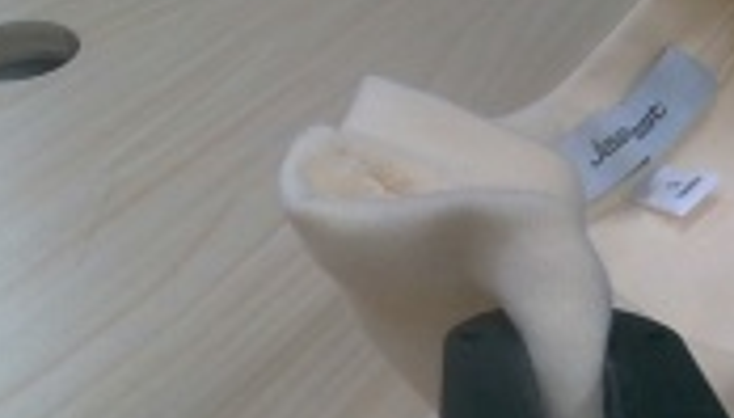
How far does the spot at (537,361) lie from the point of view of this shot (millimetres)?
100 mm
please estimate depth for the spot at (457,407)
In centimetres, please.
8.6 cm
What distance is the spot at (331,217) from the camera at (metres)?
0.124 m
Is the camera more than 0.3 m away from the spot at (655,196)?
no
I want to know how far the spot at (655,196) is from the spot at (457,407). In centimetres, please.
11.7 cm
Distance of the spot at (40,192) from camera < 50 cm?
yes
